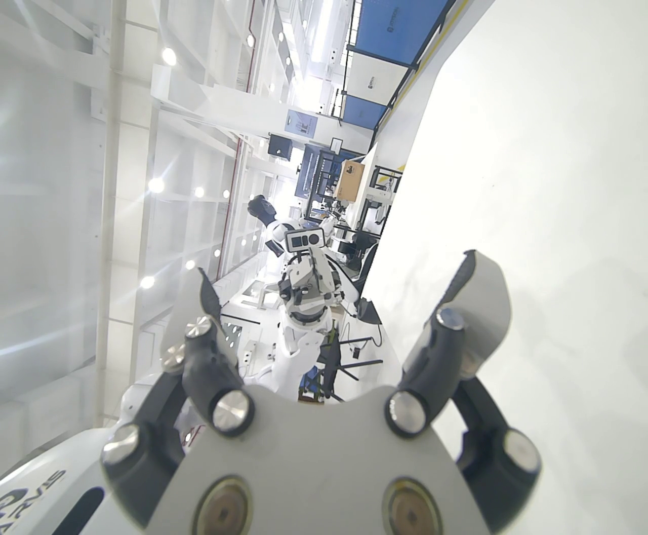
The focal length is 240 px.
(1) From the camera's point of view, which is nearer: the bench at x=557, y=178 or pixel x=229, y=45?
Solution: the bench at x=557, y=178
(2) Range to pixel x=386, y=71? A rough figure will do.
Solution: approx. 3.1 m
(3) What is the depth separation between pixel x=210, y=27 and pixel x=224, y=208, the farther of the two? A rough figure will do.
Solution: approx. 1.7 m
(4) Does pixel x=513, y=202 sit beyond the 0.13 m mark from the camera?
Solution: yes
